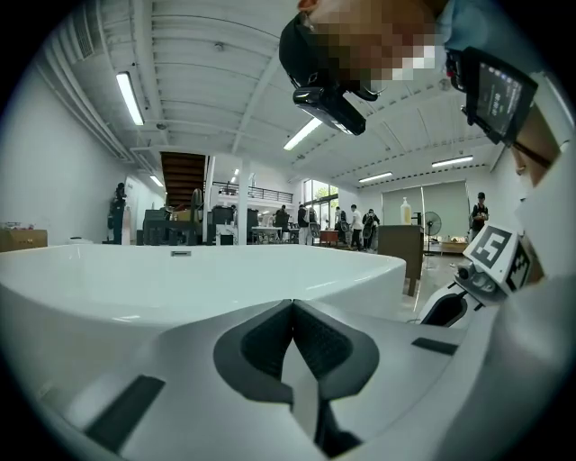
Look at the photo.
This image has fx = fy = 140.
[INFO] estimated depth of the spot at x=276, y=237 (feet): 12.7
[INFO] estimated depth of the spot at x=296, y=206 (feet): 19.7
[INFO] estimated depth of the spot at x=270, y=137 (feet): 9.2
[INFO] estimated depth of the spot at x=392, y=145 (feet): 8.4
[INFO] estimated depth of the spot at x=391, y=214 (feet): 16.0
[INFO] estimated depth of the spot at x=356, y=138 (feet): 8.6
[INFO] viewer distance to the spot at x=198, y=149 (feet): 8.6
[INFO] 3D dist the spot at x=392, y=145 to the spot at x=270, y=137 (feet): 9.9
